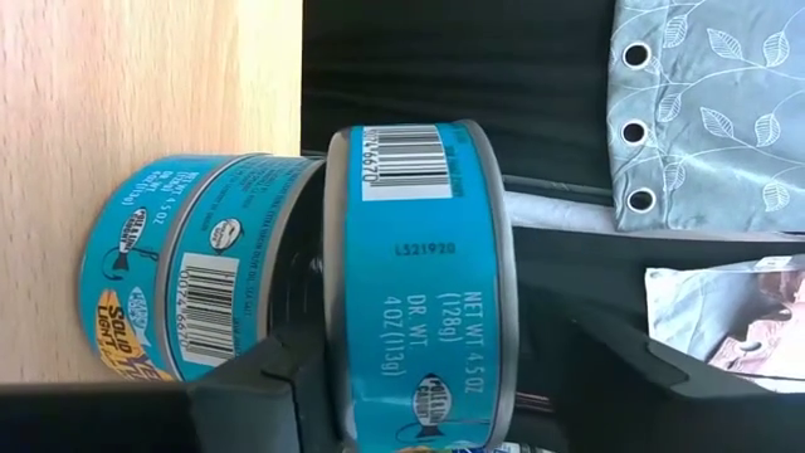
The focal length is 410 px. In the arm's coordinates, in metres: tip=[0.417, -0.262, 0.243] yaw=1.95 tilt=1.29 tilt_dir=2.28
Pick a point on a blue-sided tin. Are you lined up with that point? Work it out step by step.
Blue-sided tin: pixel (420, 281)
Going straight down, the gripper lands at: (160, 277)
Offset right in the image ≈ -0.028 m (as if seen from straight overhead; perspective puts the point's pixel right of the landing spot)
Offset up in the image ≈ 0.009 m
Image right, in the arm's axes = (cos(yaw), sin(yaw)) = (cos(1.95), sin(1.95)) = (-0.370, 0.929)
Image up, in the arm's axes = (-sin(yaw), cos(yaw)) = (-0.929, -0.370)
Move = offset right × image right + offset up × image up = -0.028 × (-0.370, 0.929) + 0.009 × (-0.929, -0.370) = (0.002, -0.029) m
Goal = tip + move = (0.417, -0.262) + (0.002, -0.029) = (0.419, -0.291) m
Length of the move = √(0.002² + (-0.029)²) = 0.029 m
Lined up (within 0.02 m)? 0.029 ≥ 0.02, so no
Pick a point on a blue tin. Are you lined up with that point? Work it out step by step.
Blue tin: pixel (127, 246)
Going straight down, the gripper lands at: (160, 277)
Offset right in the image ≈ -0.026 m
Offset up in the image ≈ 0.014 m
Image right, in the arm's axes = (cos(yaw), sin(yaw)) = (cos(1.95), sin(1.95)) = (-0.370, 0.929)
Image up, in the arm's axes = (-sin(yaw), cos(yaw)) = (-0.929, -0.370)
Move = offset right × image right + offset up × image up = -0.026 × (-0.370, 0.929) + 0.014 × (-0.929, -0.370) = (-0.003, -0.029) m
Goal = tip + move = (0.417, -0.262) + (-0.003, -0.029) = (0.414, -0.291) m
Length of the move = √((-0.003)² + (-0.029)²) = 0.029 m
Lined up (within 0.02 m)? 0.029 ≥ 0.02, so no
